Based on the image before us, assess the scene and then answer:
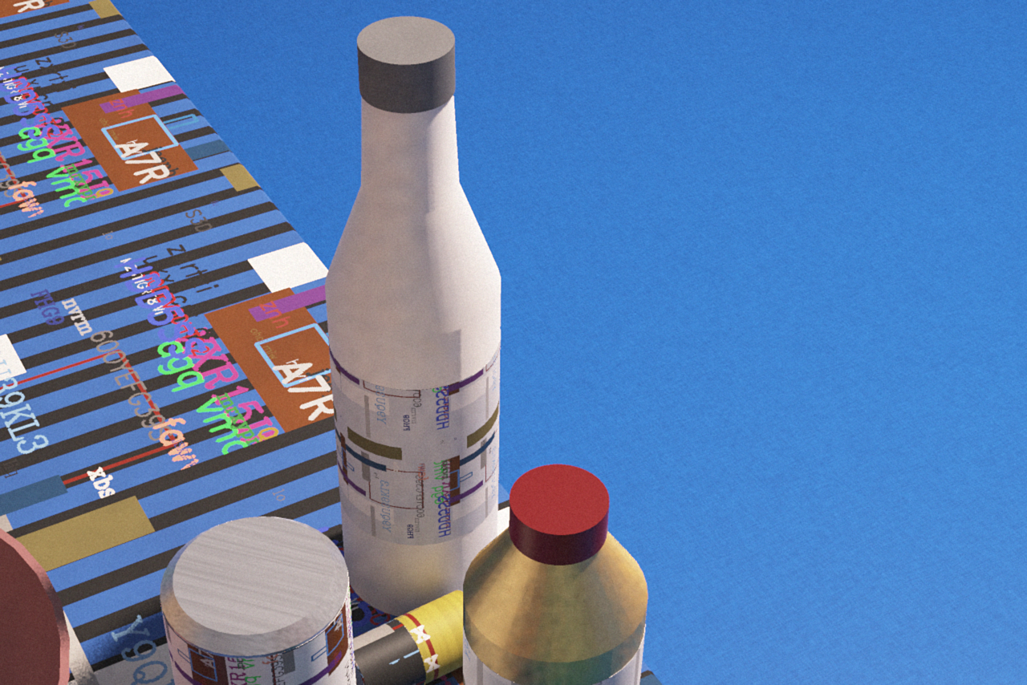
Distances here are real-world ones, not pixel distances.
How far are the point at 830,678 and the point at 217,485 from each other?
1.002m

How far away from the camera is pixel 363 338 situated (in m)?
0.554

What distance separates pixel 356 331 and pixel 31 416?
9.09 inches

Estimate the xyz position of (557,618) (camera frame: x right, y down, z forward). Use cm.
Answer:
(1.3, 8.3, 50.0)

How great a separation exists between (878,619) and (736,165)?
2.622ft

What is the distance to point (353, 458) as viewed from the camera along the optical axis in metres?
0.595

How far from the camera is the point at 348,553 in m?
0.636

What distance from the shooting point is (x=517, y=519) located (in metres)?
0.493

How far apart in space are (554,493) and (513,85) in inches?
76.14

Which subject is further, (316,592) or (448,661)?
(448,661)

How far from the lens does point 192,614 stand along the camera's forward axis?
45.9cm

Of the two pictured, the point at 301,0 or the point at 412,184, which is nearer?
the point at 412,184

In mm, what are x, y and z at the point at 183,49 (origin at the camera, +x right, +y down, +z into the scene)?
(-485, -431, 2456)

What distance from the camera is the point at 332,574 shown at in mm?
471

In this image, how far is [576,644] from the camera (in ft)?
1.647

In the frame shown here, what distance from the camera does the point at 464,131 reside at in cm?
229.2

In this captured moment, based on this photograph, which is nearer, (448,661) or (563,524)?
(563,524)

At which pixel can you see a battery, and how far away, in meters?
(412, 645), 0.594 meters
